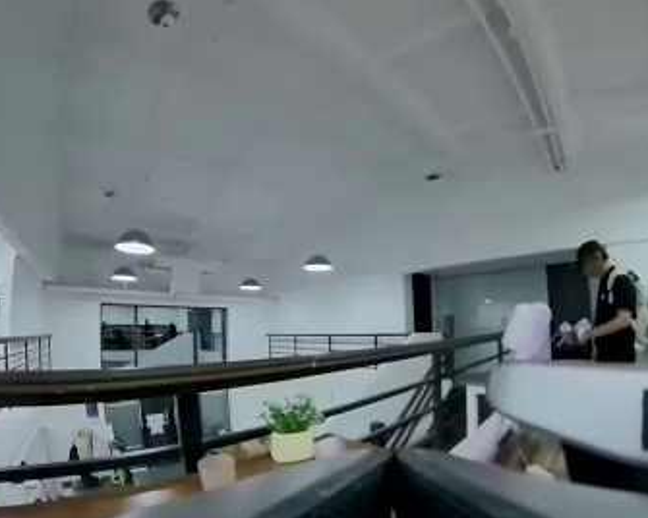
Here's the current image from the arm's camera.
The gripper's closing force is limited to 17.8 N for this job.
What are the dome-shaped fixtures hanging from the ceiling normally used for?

They are normally used to light the space below them.

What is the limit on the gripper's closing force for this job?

17.8 N.

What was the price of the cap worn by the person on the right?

The photo cannot tell.

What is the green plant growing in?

A pale-coloured pot.

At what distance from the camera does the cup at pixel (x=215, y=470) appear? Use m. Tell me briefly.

Maybe 0.54 metres.

